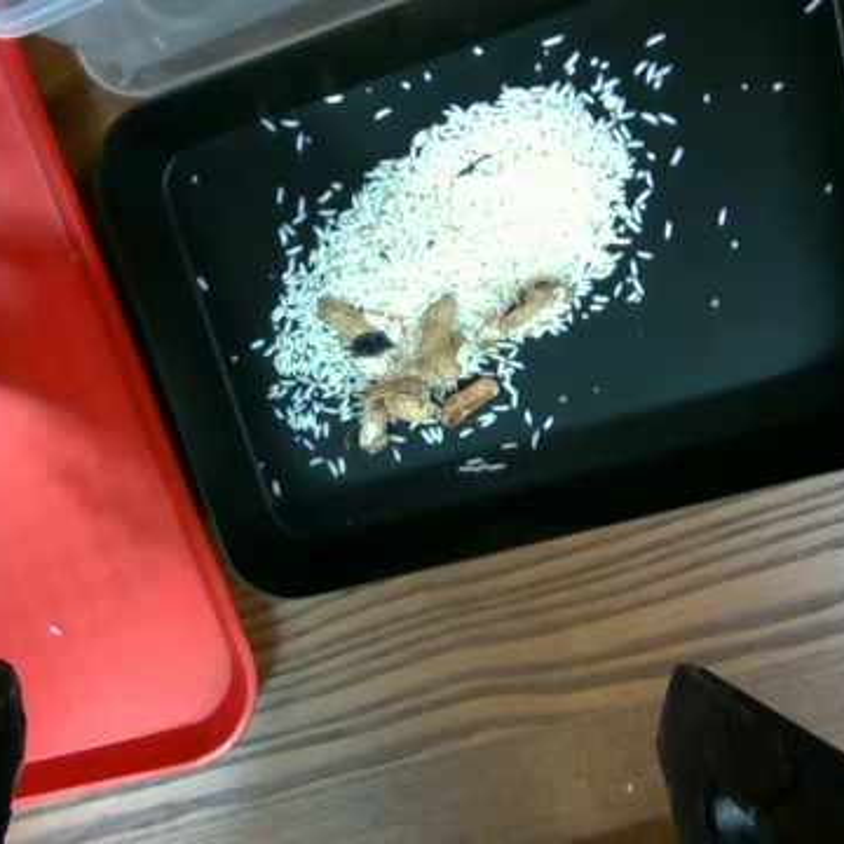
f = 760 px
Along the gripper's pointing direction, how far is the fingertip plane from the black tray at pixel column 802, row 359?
20 centimeters

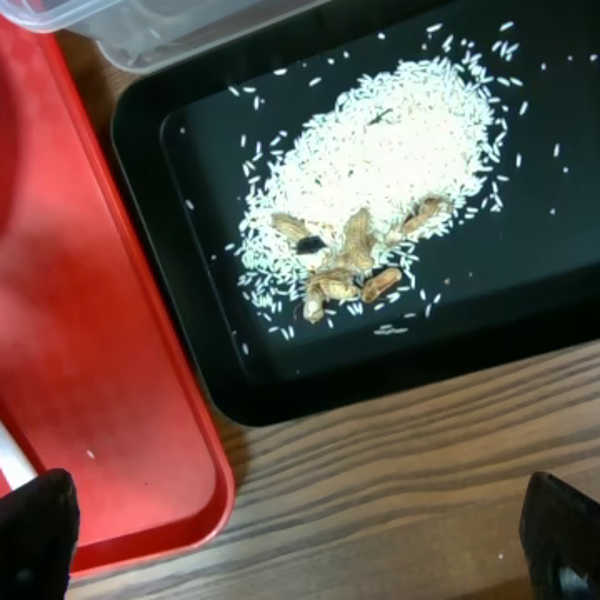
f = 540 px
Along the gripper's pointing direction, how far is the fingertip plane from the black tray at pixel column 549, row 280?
20 centimeters

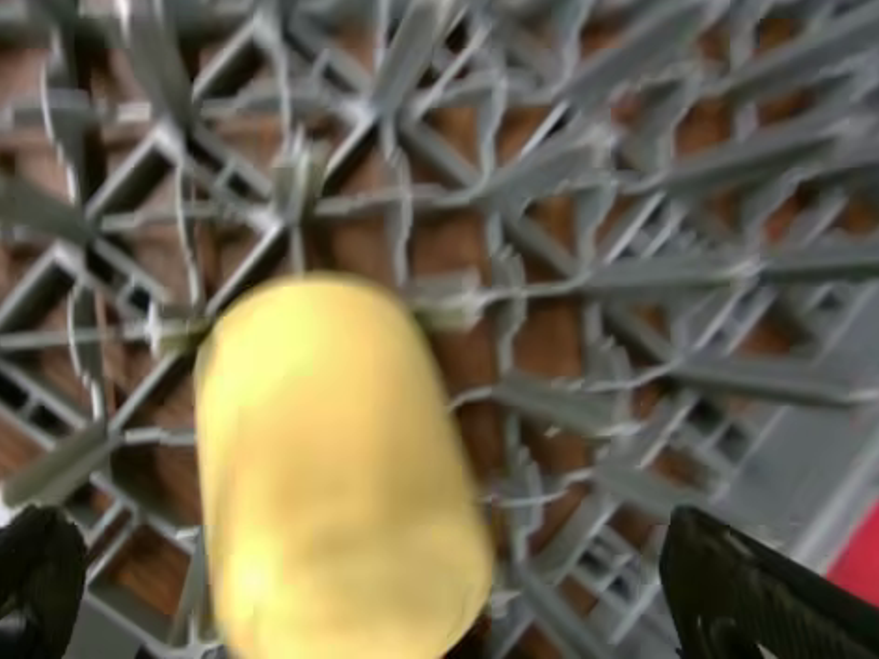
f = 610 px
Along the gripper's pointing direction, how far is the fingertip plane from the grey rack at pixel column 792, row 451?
12 centimeters

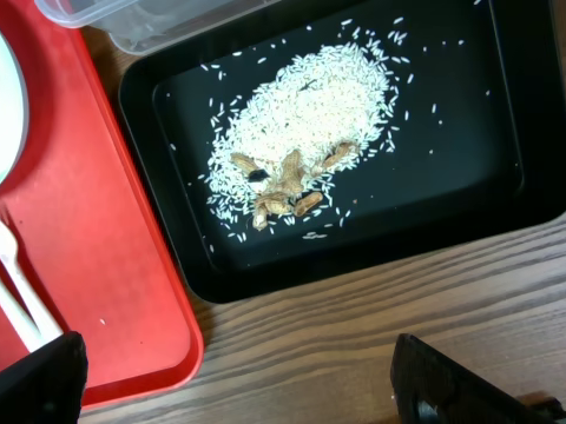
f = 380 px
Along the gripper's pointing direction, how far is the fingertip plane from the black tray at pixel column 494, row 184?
19 centimeters

